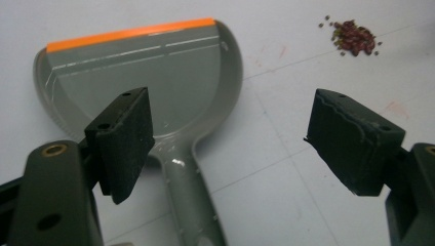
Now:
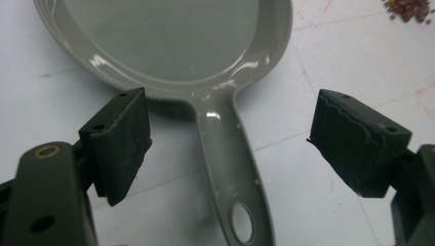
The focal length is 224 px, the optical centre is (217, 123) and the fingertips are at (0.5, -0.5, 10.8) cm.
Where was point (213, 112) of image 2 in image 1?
[179, 160]
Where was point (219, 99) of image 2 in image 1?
[183, 148]
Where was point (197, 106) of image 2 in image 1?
[162, 157]
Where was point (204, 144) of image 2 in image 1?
[169, 189]
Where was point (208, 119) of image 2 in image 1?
[175, 166]
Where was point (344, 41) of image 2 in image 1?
[300, 80]
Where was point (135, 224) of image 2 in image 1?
out of view
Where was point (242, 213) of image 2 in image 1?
out of view
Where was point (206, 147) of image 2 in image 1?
[171, 191]
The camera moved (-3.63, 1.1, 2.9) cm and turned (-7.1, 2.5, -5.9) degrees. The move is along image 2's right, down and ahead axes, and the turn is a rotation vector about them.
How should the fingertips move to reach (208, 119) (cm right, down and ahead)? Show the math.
Same point in image 1: (175, 166)
Lens distortion: small
Corrected for the turn = (175, 166) rotated by (7.1, -2.5, 5.9) degrees = (163, 133)
Shift in x = 163 - 208 = -45 px
Pixels from centre = 163 - 217 = -54 px
Depth = (focal length × move right - pixels from centre × move ahead) / shift = (224 × (-3.63) - (-54) × 2.9) / (-45) = (-813.12 - (-156.6)) / (-45) = -656.52 / (-45) = 14.6 cm
Right of the camera = (x - centre x) × depth / focal length = (208 - 217) × 14.6 / 224 = -0.6 cm
Down from the camera = (y - centre y) × depth / focal length = (119 - 123) × 14.6 / 224 = -0.3 cm
From the fingertips = (right, down, depth) - fingertips = (-0.6, -0.3, 14.6) - (0.5, -0.5, 10.8) = (-1.1, 0.2, 3.8) cm
Between the fingers? no
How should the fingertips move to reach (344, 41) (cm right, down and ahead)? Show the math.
Same point in image 1: (300, 80)
Lens distortion: small
Corrected for the turn = (300, 80) rotated by (7.1, -2.5, 5.9) degrees = (297, 60)
Shift in x = 297 - 344 = -47 px
Pixels from centre = 297 - 217 = 80 px
Depth = (focal length × move right - pixels from centre × move ahead) / shift = (224 × (-3.63) - 80 × 2.9) / (-47) = (-813.12 - 232) / (-47) = -1045.12 / (-47) = 22.2 cm
Right of the camera = (x - centre x) × depth / focal length = (344 - 217) × 22.2 / 224 = 12.6 cm
Down from the camera = (y - centre y) × depth / focal length = (41 - 123) × 22.2 / 224 = -8.1 cm
From the fingertips = (right, down, depth) - fingertips = (12.6, -8.1, 22.2) - (0.5, -0.5, 10.8) = (12.1, -7.6, 11.4) cm
Between the fingers? no
